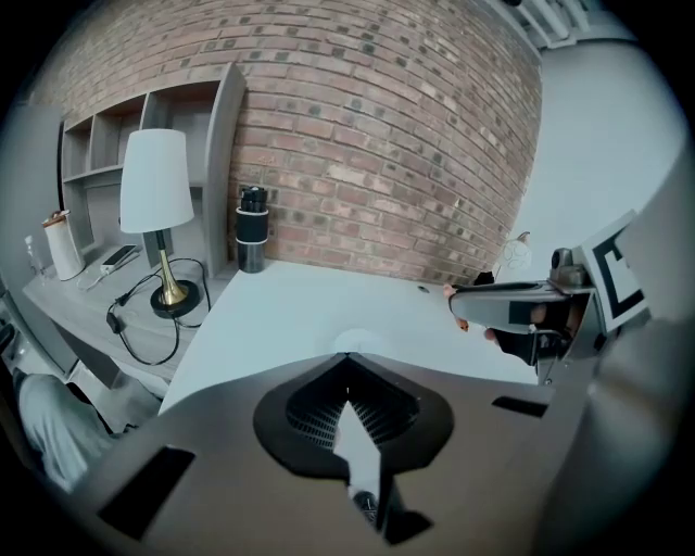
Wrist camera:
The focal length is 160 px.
Q: Hey, which is nearer the camera, the black cylinder seen at (251, 230) or the spot at pixel (442, 204)?
A: black cylinder seen at (251, 230)
Q: The spot at pixel (261, 175) or the spot at pixel (198, 338), farther from camera?
A: spot at pixel (261, 175)
Q: How far is the spot at pixel (239, 239) from me, looking through this camera? [millimetres] Just the number.
A: 402
Q: How far into the scene is the spot at pixel (327, 313), counting from the camera? [millimetres] Just the number.
A: 410
